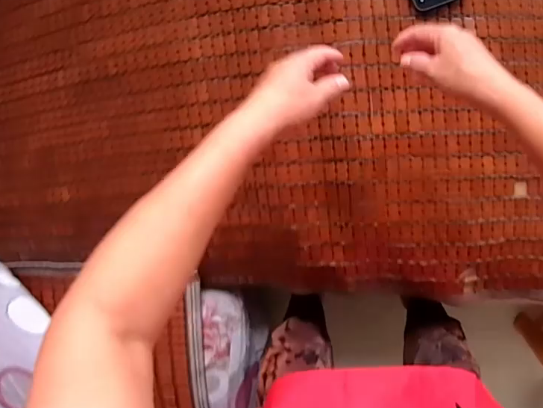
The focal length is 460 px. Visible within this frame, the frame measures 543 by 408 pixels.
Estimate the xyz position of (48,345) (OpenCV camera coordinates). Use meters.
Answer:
(-0.146, 0.089, 0.263)

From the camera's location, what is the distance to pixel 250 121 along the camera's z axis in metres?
0.397

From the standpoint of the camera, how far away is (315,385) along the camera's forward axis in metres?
0.714

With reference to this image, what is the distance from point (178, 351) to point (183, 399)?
0.119 meters

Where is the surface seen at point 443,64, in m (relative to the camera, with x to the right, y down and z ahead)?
(0.157, -0.130, 0.391)

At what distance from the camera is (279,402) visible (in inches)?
27.62

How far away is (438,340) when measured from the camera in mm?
794

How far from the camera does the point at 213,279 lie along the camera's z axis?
83.0 centimetres

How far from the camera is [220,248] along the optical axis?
766 mm

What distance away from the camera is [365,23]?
59.2 centimetres

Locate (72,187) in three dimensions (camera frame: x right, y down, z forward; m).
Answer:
(-0.359, -0.034, 0.775)

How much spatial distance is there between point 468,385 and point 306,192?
15.65 inches

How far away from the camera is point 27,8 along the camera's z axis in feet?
2.275

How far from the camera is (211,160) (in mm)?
368

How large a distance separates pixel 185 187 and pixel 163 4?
1.404 ft
